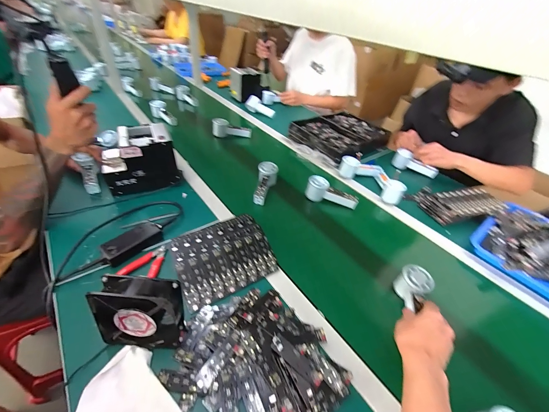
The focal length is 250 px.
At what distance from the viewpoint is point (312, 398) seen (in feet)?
1.218

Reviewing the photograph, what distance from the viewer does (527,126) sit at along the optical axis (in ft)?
2.862

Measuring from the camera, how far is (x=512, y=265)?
0.597 meters

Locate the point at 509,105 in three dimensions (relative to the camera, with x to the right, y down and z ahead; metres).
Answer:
(0.843, -0.360, 0.886)

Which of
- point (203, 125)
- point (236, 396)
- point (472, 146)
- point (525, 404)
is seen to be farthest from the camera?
point (203, 125)

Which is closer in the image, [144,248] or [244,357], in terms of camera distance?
[244,357]

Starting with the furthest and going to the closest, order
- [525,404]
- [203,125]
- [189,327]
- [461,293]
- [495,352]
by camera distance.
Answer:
1. [203,125]
2. [461,293]
3. [495,352]
4. [525,404]
5. [189,327]

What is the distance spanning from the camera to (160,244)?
57.1 centimetres

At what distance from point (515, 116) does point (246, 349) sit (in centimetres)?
116.7

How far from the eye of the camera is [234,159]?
3.834ft

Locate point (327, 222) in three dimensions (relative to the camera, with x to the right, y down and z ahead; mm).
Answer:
(159, 49, 742)

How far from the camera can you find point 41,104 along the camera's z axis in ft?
1.752

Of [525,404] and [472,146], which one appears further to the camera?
[472,146]

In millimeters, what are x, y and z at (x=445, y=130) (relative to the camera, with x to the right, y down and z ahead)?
(704, -313, 1018)

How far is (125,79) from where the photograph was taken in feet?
4.931

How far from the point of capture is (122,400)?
35.1 centimetres

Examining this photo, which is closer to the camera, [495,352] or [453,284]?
[495,352]

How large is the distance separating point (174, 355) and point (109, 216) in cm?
41.8

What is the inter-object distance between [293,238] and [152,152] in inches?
18.37

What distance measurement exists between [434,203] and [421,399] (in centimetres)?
62.9

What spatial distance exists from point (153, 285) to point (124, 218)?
34.1 centimetres

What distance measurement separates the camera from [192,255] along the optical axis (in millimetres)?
502

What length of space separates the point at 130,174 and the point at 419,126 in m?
1.097
